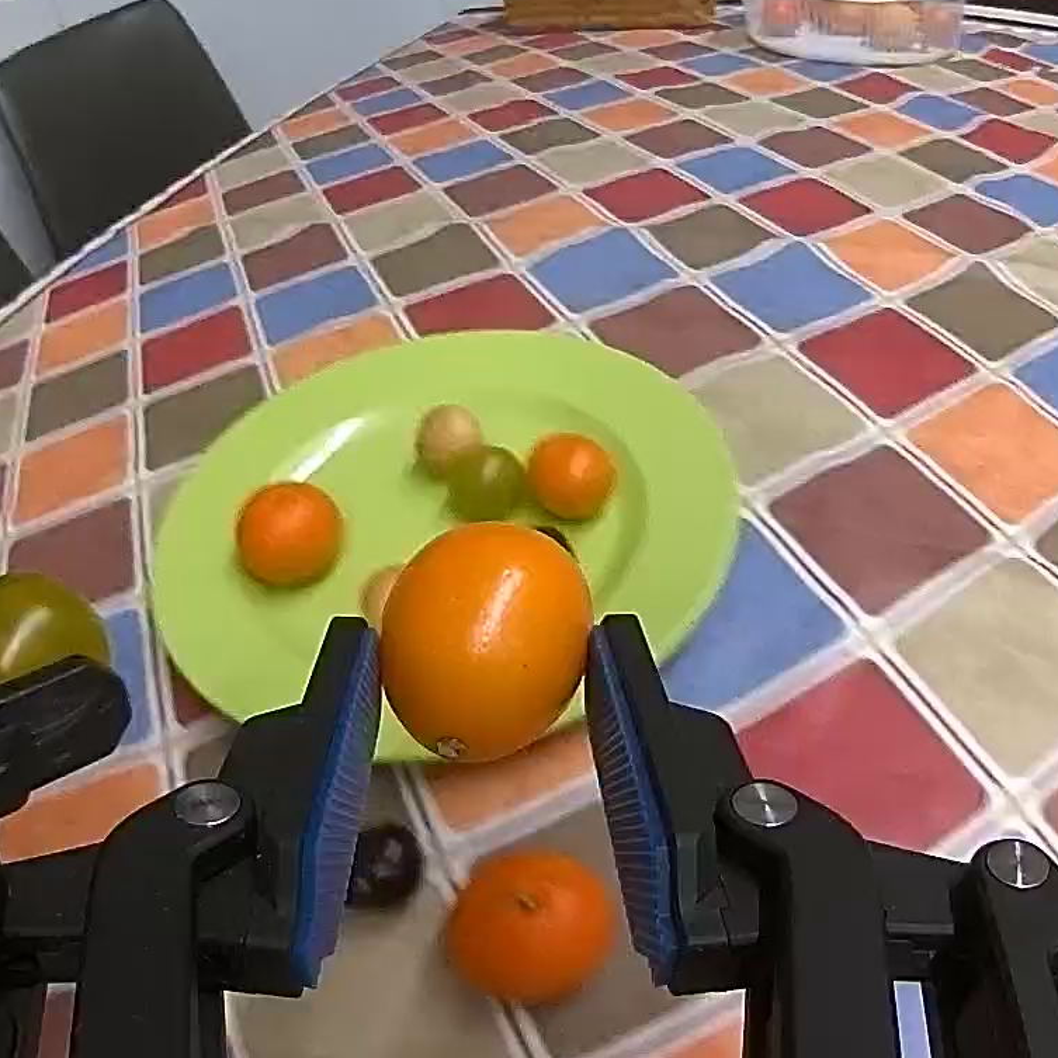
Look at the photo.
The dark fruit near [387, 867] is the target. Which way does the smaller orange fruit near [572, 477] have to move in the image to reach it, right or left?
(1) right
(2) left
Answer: 2
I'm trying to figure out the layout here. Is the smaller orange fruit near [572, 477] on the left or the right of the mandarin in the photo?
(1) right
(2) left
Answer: 1
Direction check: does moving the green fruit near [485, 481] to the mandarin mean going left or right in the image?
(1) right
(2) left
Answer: 2
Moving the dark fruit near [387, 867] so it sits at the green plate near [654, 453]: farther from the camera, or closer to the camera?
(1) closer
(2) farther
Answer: 2
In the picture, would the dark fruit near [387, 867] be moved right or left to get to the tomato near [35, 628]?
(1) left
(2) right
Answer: 1
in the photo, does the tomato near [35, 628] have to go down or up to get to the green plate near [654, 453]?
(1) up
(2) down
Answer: 1
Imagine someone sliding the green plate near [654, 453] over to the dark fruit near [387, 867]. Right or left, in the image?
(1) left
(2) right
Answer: 1
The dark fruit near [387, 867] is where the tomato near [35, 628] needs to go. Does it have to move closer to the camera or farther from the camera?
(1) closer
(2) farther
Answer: 2
